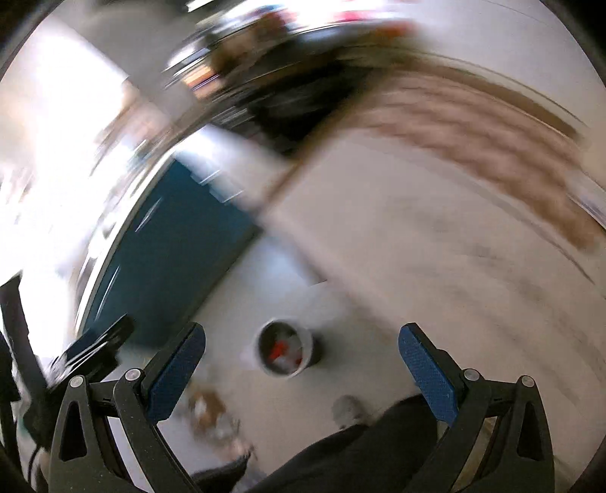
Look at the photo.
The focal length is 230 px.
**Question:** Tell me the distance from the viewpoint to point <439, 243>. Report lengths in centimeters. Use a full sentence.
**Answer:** Point <439, 243> is at a depth of 25.2 centimeters.

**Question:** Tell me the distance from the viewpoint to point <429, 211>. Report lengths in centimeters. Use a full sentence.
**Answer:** Point <429, 211> is at a depth of 27.0 centimeters.

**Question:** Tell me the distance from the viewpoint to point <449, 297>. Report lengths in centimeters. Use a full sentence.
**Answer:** Point <449, 297> is at a depth of 22.5 centimeters.

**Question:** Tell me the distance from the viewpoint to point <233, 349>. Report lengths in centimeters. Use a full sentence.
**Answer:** Point <233, 349> is at a depth of 117.1 centimeters.

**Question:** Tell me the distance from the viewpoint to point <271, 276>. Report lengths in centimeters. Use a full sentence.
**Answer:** Point <271, 276> is at a depth of 122.1 centimeters.

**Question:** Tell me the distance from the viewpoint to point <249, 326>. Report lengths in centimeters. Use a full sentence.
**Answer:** Point <249, 326> is at a depth of 117.8 centimeters.

